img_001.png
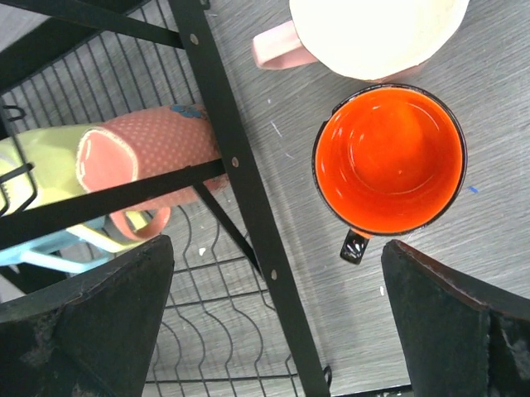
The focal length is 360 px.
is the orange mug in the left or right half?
right
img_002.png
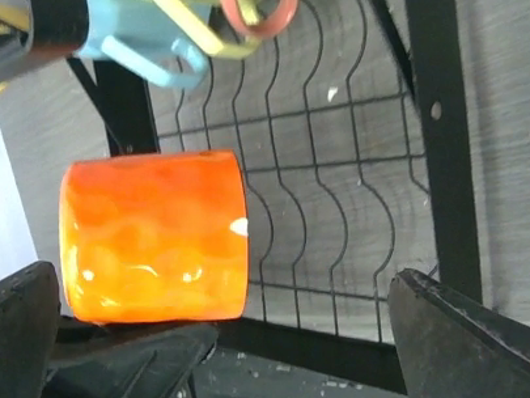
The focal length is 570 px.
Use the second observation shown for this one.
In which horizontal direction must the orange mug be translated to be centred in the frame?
right
